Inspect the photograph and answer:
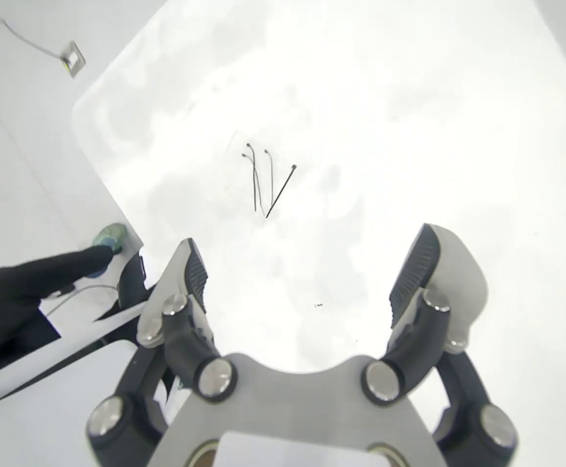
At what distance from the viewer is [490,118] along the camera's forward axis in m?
0.23

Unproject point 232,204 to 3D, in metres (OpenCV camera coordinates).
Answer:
(-0.074, -0.046, 0.337)

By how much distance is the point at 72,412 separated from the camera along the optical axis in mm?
313

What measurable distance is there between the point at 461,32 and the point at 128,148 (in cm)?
47.9

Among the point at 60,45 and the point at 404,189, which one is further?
the point at 60,45

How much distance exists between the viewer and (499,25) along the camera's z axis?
20.8cm

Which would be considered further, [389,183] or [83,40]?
[83,40]

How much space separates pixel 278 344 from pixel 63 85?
173.9 cm

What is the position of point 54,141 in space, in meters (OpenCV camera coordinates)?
(-1.255, -0.518, 1.299)

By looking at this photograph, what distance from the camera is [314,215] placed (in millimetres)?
305

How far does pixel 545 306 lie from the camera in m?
0.24

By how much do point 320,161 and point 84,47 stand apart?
5.303 ft

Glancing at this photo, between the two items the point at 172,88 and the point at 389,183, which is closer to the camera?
the point at 389,183

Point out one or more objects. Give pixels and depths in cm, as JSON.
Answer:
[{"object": "white table", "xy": [410, 105], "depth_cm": 24.6}]

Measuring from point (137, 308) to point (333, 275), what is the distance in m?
0.59

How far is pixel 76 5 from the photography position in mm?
1123

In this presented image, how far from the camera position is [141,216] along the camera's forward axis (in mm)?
386

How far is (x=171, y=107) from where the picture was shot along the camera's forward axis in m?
0.33
